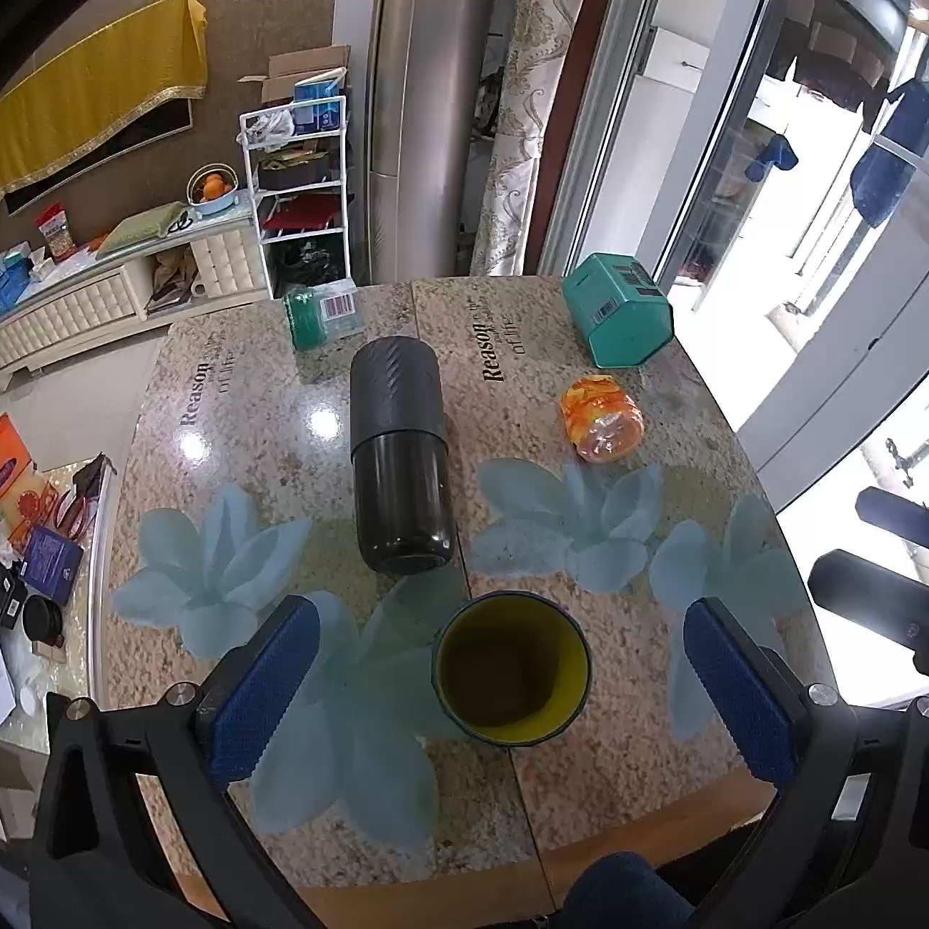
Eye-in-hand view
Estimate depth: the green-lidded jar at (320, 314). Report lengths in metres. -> Around 0.380 metres.
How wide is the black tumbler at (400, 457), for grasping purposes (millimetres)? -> Around 70 millimetres.
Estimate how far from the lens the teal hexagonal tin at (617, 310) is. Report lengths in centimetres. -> Around 39.2 centimetres.
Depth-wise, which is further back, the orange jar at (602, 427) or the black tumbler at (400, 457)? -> The orange jar.
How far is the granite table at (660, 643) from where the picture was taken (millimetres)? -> Around 320 millimetres.
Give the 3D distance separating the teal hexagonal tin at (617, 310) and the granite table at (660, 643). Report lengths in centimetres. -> Around 30.3 centimetres.
